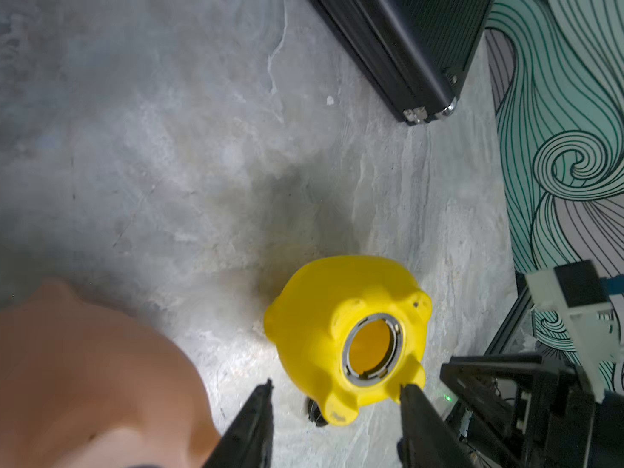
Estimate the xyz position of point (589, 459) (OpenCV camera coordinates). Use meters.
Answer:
(0.189, 0.143, 0.179)

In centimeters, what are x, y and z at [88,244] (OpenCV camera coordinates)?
(-12.8, 0.5, 17.6)

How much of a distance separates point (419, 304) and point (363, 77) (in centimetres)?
21.2

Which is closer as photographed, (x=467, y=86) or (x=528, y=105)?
(x=467, y=86)

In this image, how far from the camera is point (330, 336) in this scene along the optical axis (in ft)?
0.538

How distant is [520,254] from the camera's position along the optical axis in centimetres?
58.2

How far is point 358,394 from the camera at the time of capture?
175 millimetres

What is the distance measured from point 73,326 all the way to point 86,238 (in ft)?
0.244

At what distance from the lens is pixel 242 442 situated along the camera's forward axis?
71 mm

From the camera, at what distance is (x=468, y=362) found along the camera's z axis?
256mm

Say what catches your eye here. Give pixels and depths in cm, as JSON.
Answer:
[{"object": "peach pig", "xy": [44, 392], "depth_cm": 9.9}]

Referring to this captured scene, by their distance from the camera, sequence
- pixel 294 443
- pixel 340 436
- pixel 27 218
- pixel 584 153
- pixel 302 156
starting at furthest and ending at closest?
pixel 584 153, pixel 340 436, pixel 294 443, pixel 302 156, pixel 27 218

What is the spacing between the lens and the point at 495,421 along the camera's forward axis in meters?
0.221

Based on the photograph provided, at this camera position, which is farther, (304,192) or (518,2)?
(518,2)

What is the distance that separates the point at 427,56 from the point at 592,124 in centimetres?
37.2

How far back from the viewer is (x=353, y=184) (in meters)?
0.284

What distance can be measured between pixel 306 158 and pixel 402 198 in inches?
5.35

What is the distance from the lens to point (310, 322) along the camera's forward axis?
173 millimetres
